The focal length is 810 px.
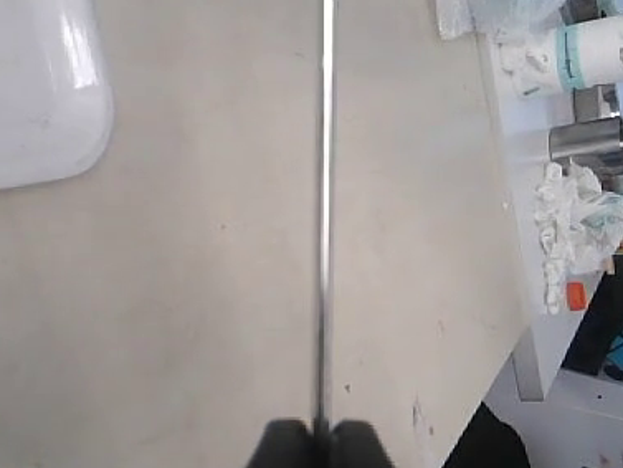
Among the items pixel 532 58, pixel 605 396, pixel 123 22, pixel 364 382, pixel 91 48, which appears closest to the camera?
pixel 91 48

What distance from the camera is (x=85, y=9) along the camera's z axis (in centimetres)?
28.6

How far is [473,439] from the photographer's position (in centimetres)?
98.8

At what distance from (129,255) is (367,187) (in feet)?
0.75

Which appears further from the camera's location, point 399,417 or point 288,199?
point 399,417

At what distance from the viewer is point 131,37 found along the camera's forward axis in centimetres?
31.9

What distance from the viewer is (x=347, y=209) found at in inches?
18.62

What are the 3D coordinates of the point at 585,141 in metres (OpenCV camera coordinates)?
(0.324, -0.109, 0.967)

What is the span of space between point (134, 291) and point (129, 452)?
0.06 meters

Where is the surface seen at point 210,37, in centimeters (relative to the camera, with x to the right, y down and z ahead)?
(-4.5, -8.8, 36.8)

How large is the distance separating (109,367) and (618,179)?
0.89 meters

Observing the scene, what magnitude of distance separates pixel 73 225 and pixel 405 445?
0.30 metres

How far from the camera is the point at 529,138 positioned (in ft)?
2.91

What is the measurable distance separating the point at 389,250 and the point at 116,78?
0.26 metres

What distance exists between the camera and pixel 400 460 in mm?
494

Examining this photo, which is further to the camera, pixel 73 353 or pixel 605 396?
pixel 605 396

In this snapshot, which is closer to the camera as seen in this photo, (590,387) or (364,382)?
(364,382)

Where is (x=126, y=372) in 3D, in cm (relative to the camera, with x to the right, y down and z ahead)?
(-6.6, 5.0, 29.1)

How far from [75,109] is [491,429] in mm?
856

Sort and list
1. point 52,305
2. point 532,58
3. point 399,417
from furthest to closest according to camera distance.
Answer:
point 532,58
point 399,417
point 52,305

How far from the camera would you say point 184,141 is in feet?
1.12

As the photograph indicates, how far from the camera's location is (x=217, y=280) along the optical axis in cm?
34.8

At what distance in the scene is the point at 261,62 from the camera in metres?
0.41
